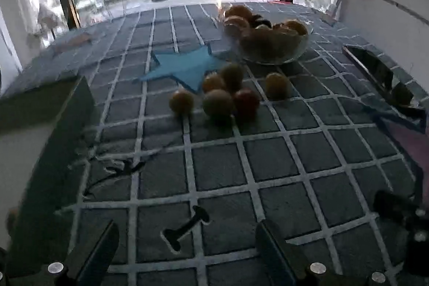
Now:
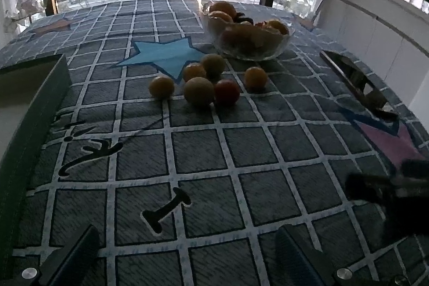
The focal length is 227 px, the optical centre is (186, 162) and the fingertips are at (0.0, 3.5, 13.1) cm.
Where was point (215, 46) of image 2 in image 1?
[235, 51]
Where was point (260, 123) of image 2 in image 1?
[282, 133]
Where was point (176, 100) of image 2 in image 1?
[196, 113]
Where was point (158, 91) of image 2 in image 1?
[178, 106]
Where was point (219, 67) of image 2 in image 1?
[238, 76]
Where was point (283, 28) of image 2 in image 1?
[301, 28]
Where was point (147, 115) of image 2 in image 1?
[168, 131]
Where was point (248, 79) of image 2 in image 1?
[269, 86]
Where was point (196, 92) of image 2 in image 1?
[215, 105]
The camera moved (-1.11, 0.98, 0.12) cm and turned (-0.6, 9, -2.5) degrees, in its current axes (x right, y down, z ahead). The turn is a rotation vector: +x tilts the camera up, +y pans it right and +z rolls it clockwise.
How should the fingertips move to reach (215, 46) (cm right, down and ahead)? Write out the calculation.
Match in image 1: (235, 51)
Lens distortion: too large to triangulate
Estimated depth ≈ 26.3 cm
Right of the camera ≈ 3.8 cm
Down from the camera ≈ -14.9 cm
Offset = (right, down, depth) - fingertips = (3.8, -14.9, 26.3) - (0.0, 3.5, 13.1) = (3.8, -18.4, 13.2) cm
If I closed now, would that point be between the fingertips? no
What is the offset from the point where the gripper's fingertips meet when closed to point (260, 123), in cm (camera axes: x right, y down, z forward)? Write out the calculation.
Match in image 1: (282, 133)
Lens distortion: too large to triangulate
Estimated depth ≈ 18.0 cm
Right of the camera ≈ 6.2 cm
Down from the camera ≈ -3.2 cm
Offset = (right, down, depth) - fingertips = (6.2, -3.2, 18.0) - (0.0, 3.5, 13.1) = (6.2, -6.7, 4.9) cm
If I closed now, would that point be between the fingertips? no
